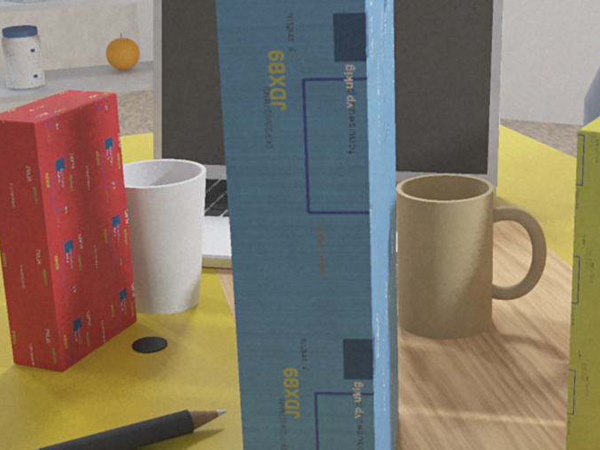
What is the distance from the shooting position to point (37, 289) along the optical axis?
77.0cm

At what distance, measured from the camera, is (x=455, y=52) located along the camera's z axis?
1106mm

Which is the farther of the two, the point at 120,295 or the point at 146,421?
the point at 120,295

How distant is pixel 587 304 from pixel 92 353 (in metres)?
0.37

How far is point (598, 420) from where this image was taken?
0.60 meters

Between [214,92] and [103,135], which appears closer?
[103,135]

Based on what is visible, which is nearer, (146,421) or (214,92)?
(146,421)

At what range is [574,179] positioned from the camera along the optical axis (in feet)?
3.80

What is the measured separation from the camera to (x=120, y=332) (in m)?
0.84

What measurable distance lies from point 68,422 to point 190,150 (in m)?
0.51

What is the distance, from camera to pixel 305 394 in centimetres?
48.0

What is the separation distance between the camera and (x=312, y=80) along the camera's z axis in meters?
0.44

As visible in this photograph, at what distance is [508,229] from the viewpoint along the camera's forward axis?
102.1cm

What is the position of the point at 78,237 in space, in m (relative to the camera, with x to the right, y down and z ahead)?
(-0.147, 0.009, 0.783)

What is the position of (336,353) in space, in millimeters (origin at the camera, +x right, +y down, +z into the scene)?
(15, 51, 472)

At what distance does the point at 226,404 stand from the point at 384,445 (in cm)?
19.8

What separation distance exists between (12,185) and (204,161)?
0.44 metres
